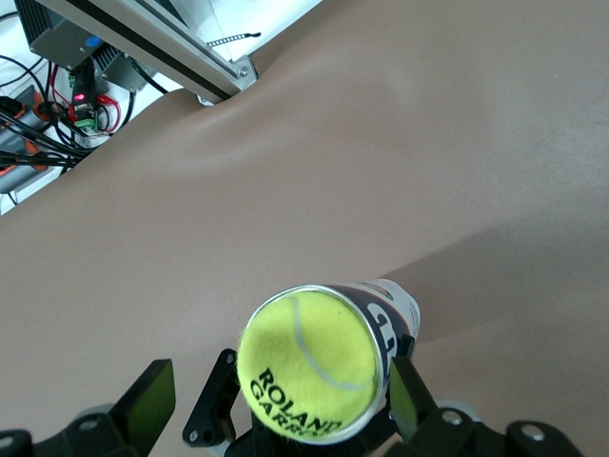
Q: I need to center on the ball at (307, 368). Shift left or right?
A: Right
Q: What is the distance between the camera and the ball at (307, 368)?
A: ~15.7 cm
